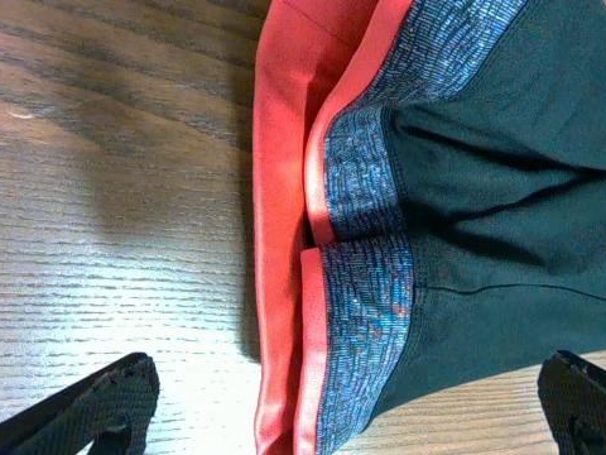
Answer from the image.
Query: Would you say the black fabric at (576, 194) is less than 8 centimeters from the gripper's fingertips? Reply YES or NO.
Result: NO
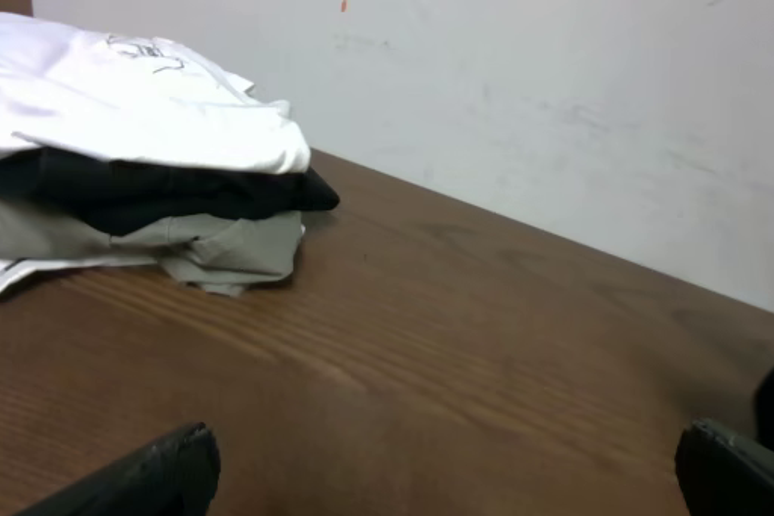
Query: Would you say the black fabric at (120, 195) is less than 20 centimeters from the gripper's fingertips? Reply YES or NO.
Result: NO
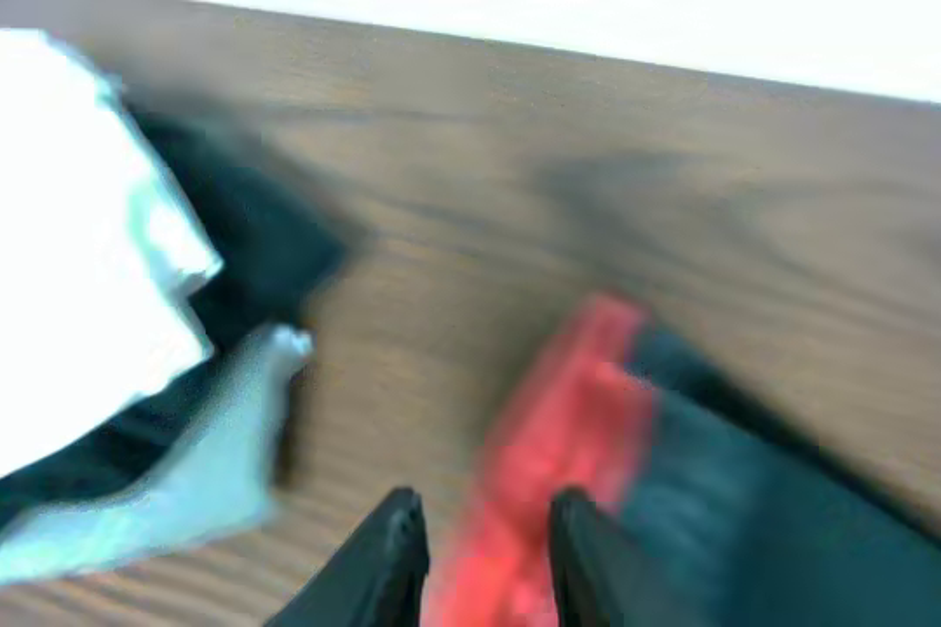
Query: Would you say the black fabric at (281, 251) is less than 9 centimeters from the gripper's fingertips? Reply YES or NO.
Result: NO
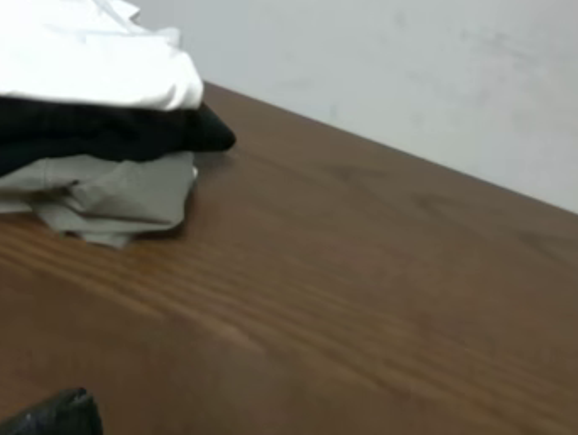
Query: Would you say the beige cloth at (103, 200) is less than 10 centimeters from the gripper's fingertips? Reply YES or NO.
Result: NO
